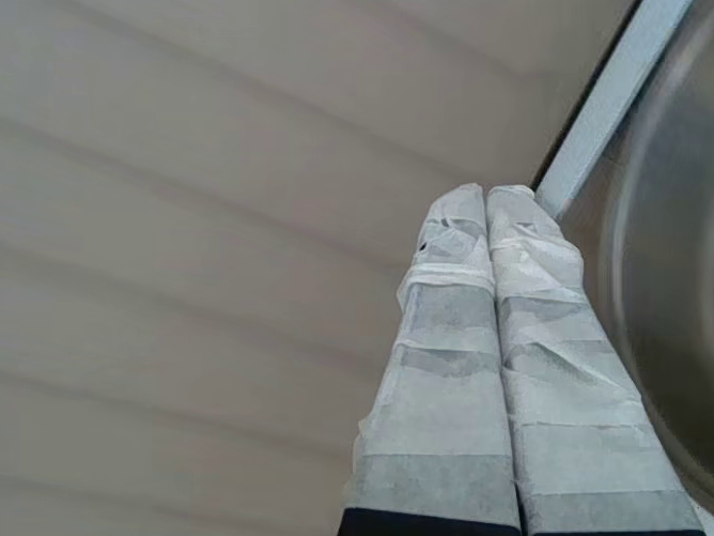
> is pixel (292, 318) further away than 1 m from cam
No
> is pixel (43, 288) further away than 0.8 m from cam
No
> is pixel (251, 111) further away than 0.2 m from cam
Yes
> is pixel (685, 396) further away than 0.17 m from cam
Yes
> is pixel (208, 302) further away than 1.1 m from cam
No
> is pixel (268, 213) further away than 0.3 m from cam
Yes
